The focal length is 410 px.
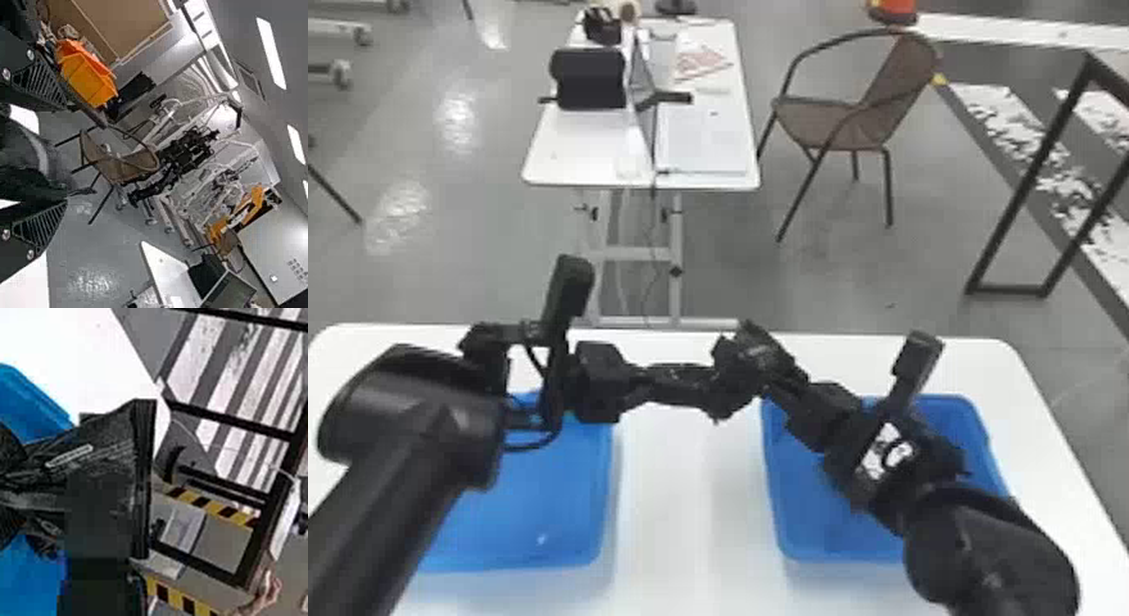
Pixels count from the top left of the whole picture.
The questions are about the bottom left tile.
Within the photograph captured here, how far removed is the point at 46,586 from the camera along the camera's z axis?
57.6cm

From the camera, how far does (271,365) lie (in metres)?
4.305

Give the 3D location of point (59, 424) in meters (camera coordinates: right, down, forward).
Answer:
(-0.101, -0.040, 0.442)

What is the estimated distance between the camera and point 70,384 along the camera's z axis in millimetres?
543

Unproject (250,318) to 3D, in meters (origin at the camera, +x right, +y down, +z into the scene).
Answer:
(0.456, -0.678, 1.975)

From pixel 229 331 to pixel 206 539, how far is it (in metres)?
1.528

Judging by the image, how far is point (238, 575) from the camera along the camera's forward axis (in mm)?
1230

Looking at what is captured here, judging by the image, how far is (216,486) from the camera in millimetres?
3103

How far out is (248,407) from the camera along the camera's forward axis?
4060mm

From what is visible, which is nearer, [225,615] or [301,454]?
[301,454]

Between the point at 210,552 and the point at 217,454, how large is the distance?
54.88 inches

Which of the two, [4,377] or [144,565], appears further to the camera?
[144,565]

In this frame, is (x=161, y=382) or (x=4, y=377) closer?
(x=4, y=377)

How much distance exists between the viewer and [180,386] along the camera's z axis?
261.8 centimetres

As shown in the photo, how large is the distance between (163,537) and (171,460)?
1.982ft

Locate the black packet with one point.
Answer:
(70, 456)

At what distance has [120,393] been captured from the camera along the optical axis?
0.647 m

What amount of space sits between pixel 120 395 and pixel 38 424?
21.7 cm
